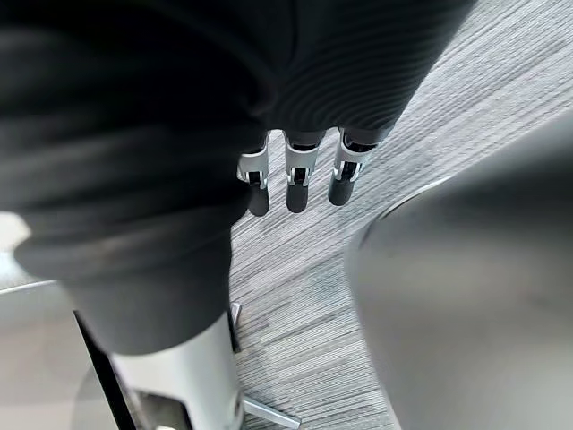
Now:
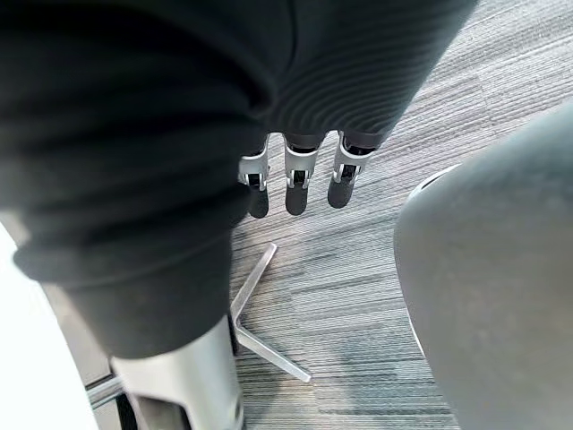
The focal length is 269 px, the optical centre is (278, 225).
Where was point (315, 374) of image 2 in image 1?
[303, 418]
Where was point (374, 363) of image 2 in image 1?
[350, 397]
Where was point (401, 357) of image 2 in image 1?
[372, 387]
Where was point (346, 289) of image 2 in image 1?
[308, 332]
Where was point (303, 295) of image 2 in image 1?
[274, 345]
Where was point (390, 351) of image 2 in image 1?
[361, 383]
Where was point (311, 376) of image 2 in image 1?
[299, 422]
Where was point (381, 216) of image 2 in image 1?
[318, 260]
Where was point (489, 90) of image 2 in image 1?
hidden
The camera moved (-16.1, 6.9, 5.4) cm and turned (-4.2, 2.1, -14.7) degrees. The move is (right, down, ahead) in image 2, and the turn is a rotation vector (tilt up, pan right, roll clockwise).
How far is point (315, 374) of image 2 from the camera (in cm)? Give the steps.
In image 1: (303, 418)
Lens distortion: small
Corrected for the turn = (303, 418) rotated by (4.2, -2.1, 14.7) degrees = (247, 389)
Disparity in x = 247 − 315 = -68 px
Pixels from centre = 247 − 278 = -31 px
Depth = (focal length × move right − pixels from centre × move ahead) / disparity = (269 × (-16.1) − (-31) × 5.4) / (-68) = (-4330.9 − (-167.4)) / (-68) = -4163.5 / (-68) = 61.2 cm
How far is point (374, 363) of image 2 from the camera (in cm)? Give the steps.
In image 1: (350, 397)
Lens distortion: small
Corrected for the turn = (350, 397) rotated by (4.2, -2.1, 14.7) degrees = (296, 380)
Disparity in x = 296 − 374 = -78 px
Pixels from centre = 296 − 278 = 18 px
Depth = (focal length × move right − pixels from centre × move ahead) / disparity = (269 × (-16.1) − 18 × 5.4) / (-78) = (-4330.9 − 97.2) / (-78) = -4428.1 / (-78) = 56.8 cm
